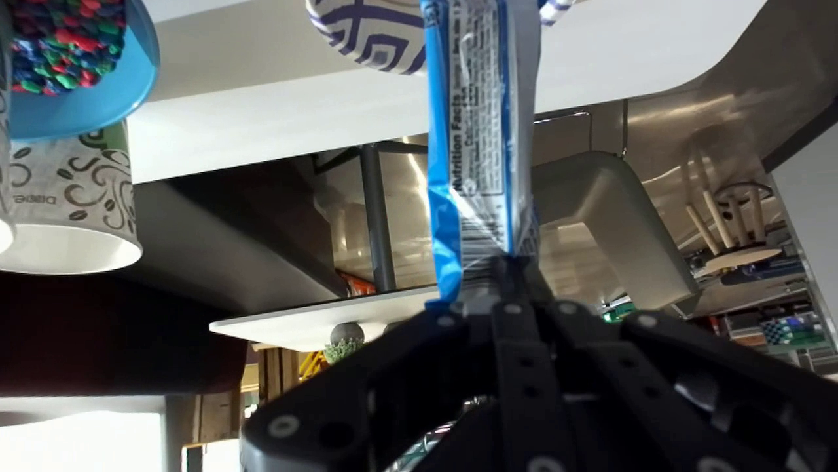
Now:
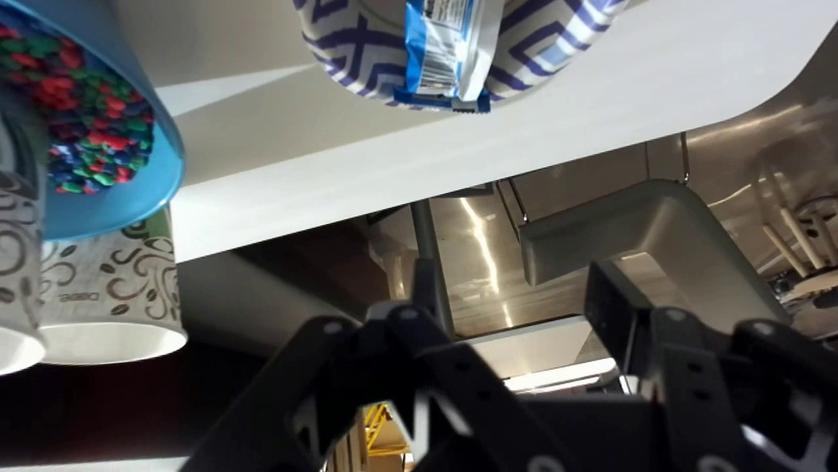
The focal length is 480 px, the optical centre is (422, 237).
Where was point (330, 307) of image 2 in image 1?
[272, 254]
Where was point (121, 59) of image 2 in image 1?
out of view
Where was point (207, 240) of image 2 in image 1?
[159, 163]
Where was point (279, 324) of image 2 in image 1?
[216, 266]
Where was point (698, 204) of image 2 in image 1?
[632, 177]
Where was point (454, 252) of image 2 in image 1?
[400, 209]
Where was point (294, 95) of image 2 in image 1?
[265, 18]
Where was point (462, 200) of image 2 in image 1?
[410, 157]
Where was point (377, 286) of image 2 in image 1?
[321, 237]
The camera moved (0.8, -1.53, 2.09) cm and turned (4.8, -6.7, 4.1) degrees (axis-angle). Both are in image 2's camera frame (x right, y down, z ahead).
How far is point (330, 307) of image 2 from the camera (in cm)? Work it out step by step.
Match in image 1: (272, 254)
Lens distortion: small
Corrected for the turn = (272, 254) rotated by (-4.8, 6.7, -4.1) degrees = (334, 302)
Parallax in y = 302 − 307 = -5 px, too small to triangulate
Depth ≈ 143.2 cm
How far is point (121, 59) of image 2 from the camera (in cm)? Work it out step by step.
Match in image 1: out of view, so can't triangulate
Depth ≈ 16.4 cm
